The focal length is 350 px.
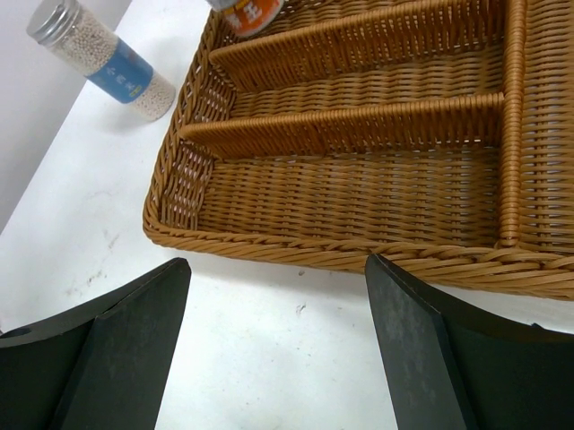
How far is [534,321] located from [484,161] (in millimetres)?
104

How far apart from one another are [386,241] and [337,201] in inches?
2.02

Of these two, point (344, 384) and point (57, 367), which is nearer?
point (57, 367)

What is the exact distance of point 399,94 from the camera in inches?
11.21

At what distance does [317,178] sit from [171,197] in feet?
0.42

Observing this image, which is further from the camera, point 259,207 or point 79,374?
point 259,207

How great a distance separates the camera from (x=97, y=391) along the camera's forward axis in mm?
79

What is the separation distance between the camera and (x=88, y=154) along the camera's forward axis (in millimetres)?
508

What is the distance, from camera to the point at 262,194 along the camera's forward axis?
1.033 ft

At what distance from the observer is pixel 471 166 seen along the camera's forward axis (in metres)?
0.24

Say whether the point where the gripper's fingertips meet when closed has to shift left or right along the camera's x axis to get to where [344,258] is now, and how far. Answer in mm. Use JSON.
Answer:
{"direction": "right", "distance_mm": 37}

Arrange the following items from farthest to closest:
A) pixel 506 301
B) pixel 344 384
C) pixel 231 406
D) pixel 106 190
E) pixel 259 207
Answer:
1. pixel 106 190
2. pixel 259 207
3. pixel 231 406
4. pixel 344 384
5. pixel 506 301

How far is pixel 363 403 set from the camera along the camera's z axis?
225mm

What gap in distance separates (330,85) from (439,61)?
0.09 metres

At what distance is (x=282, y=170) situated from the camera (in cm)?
31.4

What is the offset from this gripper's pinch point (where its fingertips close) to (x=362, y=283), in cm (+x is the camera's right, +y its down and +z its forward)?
(5.8, 2.8, 10.4)

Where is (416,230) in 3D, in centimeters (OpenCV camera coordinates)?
(8.8, 0.9, 24.3)

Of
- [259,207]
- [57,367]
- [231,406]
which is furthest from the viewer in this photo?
[259,207]

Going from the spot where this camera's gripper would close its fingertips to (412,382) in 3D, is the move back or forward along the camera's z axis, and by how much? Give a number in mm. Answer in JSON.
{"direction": "back", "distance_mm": 54}

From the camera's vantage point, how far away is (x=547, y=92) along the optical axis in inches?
9.10

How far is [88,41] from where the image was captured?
0.36 meters

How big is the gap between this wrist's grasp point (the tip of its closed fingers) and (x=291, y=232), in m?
0.14

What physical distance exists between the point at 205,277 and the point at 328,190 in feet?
0.45

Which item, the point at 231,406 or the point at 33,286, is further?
the point at 33,286

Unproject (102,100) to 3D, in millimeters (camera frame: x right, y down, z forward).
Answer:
(-291, -184, 547)

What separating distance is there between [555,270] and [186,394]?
0.893 feet

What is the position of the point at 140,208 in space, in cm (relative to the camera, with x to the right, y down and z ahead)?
(-17.1, -1.1, 40.5)
